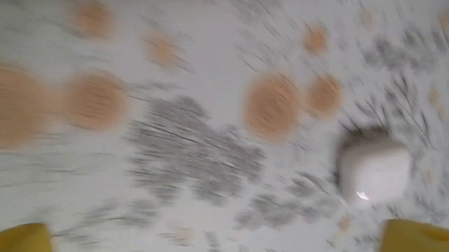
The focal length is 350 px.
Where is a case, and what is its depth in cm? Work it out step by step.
Position in the image: (374, 169)
Edge pixels: (339, 173), (409, 173)
Size in pixels = 409 - 339 = 70 px
Physical size ≈ 5.1 cm
Distance from the camera = focal length * physical size / size in pixels = 350 * 5.1 / 70 = 25.5 cm
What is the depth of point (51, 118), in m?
0.165
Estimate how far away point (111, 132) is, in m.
0.178
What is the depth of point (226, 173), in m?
0.210
